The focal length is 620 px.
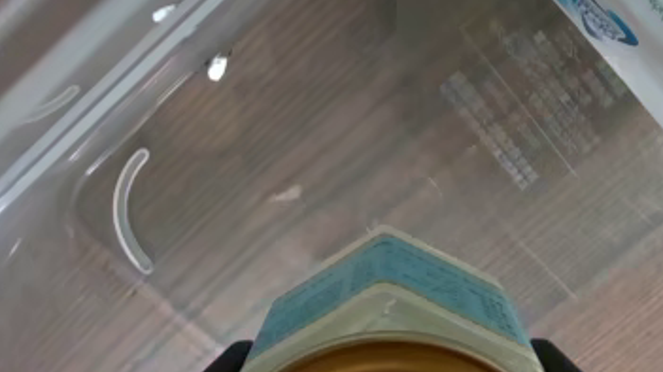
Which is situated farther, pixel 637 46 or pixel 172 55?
pixel 172 55

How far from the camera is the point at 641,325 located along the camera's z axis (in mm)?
167

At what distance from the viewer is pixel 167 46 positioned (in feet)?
0.461

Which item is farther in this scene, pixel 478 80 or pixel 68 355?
pixel 68 355

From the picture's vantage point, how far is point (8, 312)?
164mm

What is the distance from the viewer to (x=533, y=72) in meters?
0.141

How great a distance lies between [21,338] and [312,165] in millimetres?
88

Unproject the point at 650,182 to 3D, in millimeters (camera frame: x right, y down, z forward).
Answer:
(83, -1, 151)

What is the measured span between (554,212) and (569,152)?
0.017 meters

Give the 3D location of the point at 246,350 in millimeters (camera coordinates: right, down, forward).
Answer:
(-12, 24, 92)

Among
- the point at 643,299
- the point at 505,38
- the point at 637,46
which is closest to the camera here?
the point at 637,46

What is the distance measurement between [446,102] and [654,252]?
7.3 centimetres

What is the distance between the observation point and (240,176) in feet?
0.495

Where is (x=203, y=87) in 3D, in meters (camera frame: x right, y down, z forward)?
(-0.029, -0.023, 0.144)

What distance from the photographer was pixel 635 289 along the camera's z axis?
16.3 cm

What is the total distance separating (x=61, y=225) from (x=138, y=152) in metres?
0.027

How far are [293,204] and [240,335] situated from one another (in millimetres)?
40

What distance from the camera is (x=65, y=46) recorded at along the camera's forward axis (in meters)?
0.141

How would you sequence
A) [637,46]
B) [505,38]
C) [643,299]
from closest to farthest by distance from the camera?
[637,46], [505,38], [643,299]

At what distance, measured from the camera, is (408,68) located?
141 mm

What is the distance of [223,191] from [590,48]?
0.095m

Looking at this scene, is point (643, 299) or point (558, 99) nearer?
point (558, 99)

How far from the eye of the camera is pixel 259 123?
0.146 m
